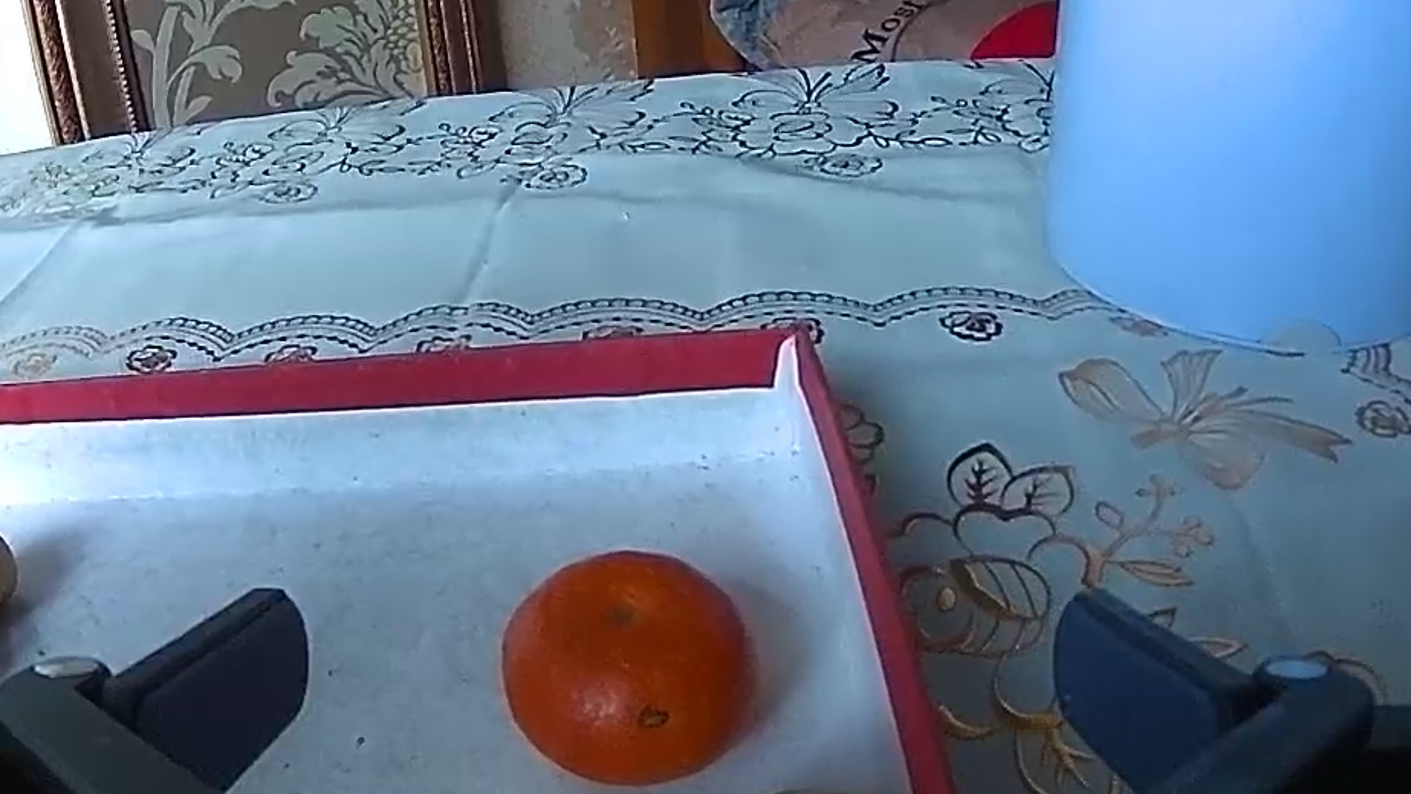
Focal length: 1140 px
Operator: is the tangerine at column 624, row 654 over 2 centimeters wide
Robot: yes
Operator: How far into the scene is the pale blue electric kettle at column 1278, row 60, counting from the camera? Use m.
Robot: about 0.288 meters
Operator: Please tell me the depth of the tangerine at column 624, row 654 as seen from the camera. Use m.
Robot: about 0.184 meters
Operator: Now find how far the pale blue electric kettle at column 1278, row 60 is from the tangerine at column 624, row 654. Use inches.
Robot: about 9.7 inches
